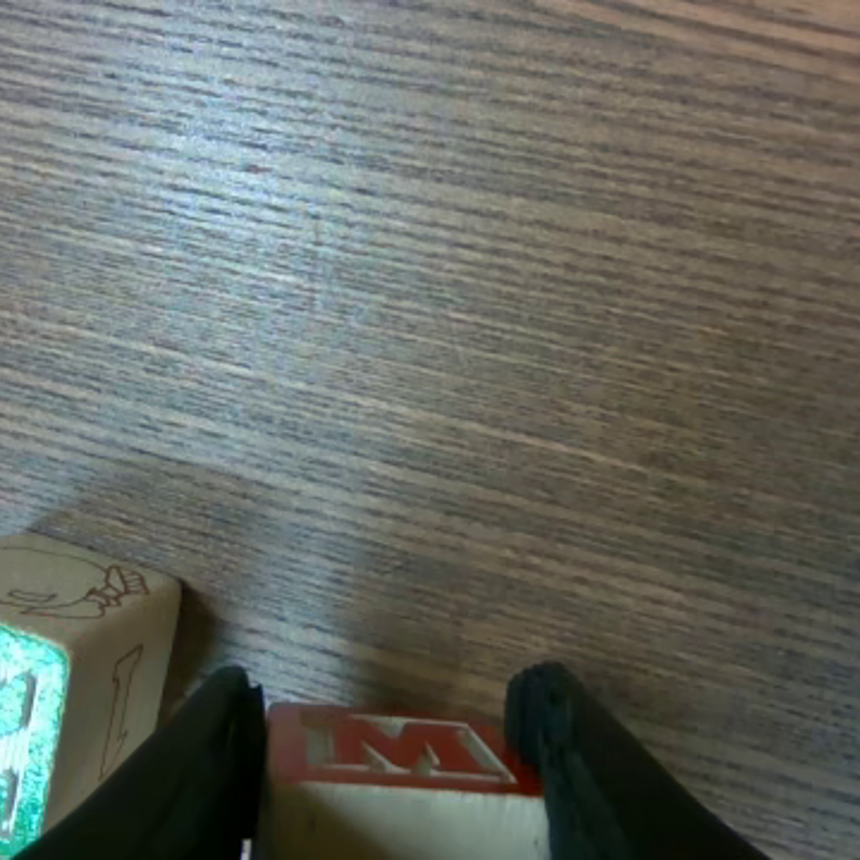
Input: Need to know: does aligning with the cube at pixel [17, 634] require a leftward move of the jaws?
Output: Yes.
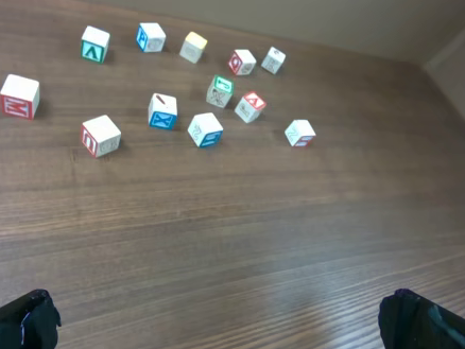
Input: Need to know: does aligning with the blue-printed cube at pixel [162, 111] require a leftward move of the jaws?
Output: Yes.
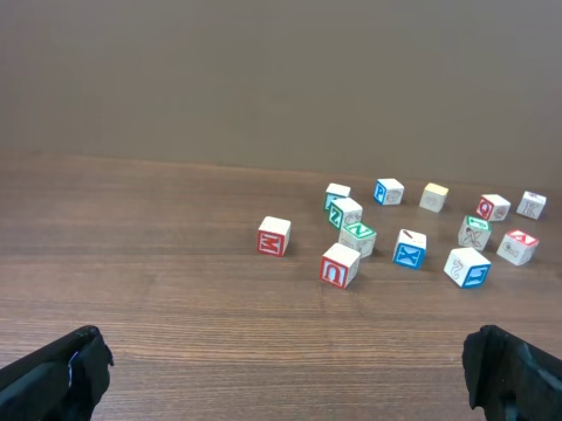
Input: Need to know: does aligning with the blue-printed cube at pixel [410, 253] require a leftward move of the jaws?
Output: No.
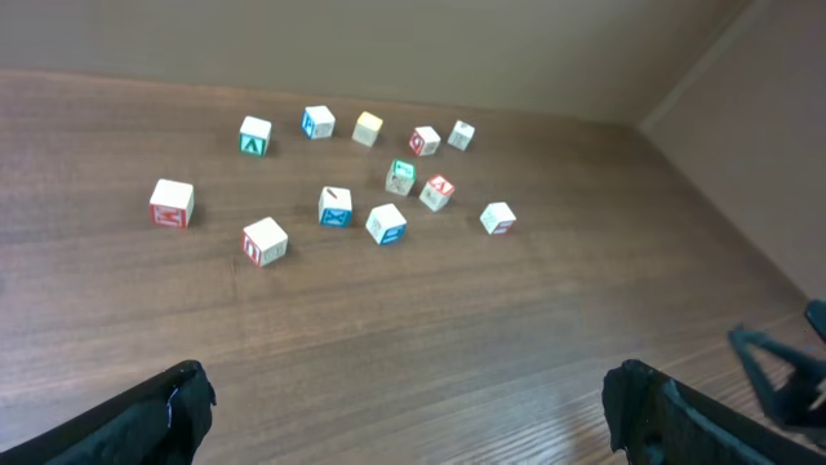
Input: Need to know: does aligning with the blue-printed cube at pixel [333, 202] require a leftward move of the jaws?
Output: Yes.
